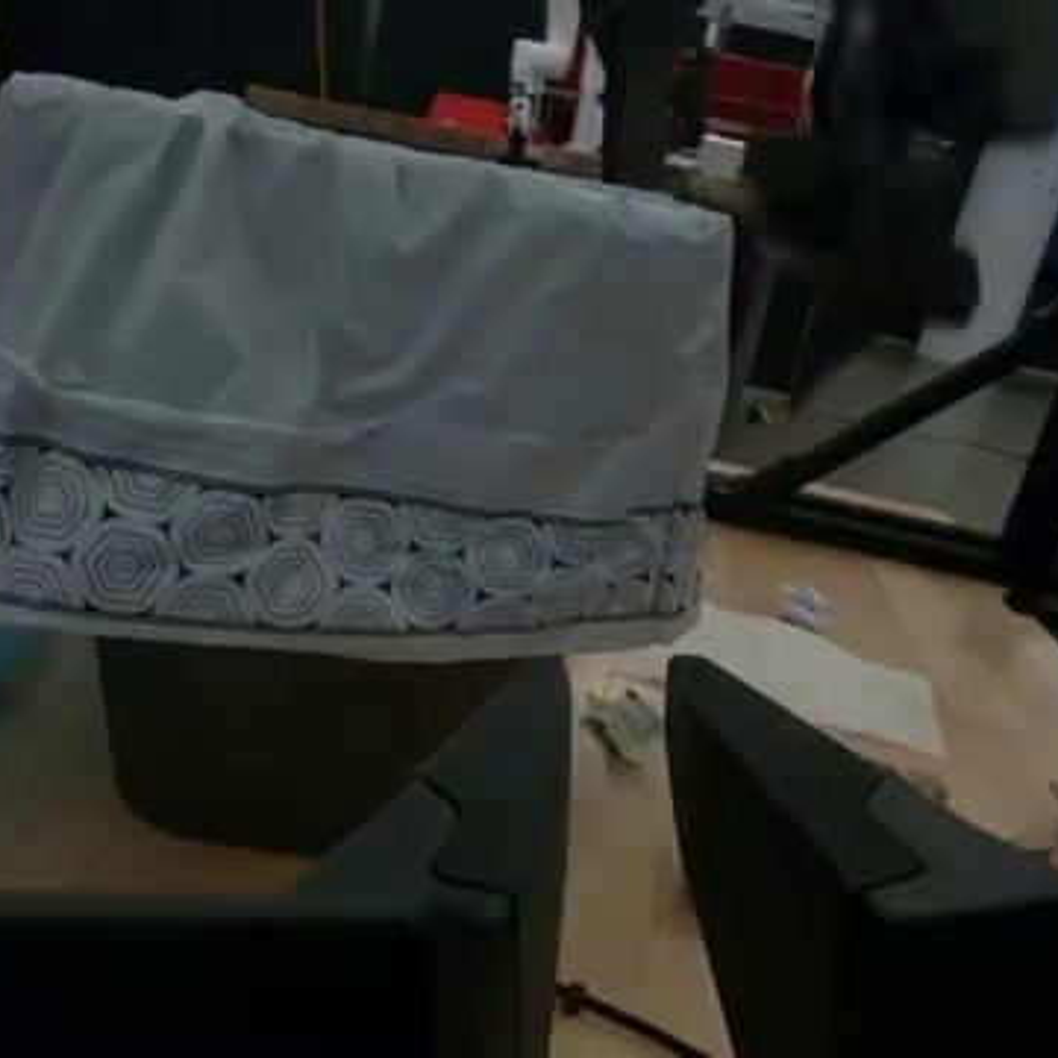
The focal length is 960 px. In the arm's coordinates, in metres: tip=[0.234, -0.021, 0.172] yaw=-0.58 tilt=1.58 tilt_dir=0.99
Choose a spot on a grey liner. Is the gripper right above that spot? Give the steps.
Grey liner: pixel (327, 324)
Spot straight below the gripper: below the picture
Error right in the picture ~ -0.066 m
Error up in the picture ~ 0.139 m
Picture right, in the arm's axes = (cos(yaw), sin(yaw)) = (cos(-0.58), sin(-0.58)) = (0.836, -0.548)
Picture up, in the arm's axes = (-sin(yaw), cos(yaw)) = (0.548, 0.836)
Move = error right * picture right + error up * picture up = -0.066 * (0.836, -0.548) + 0.139 * (0.548, 0.836) = (0.021, 0.152) m
Goal = tip + move = (0.234, -0.021) + (0.021, 0.152) = (0.255, 0.131) m
Length of the move = sqrt(0.021**2 + 0.152**2) = 0.153 m
Lined up (within 0.02 m)? 0.153 >= 0.02, so no
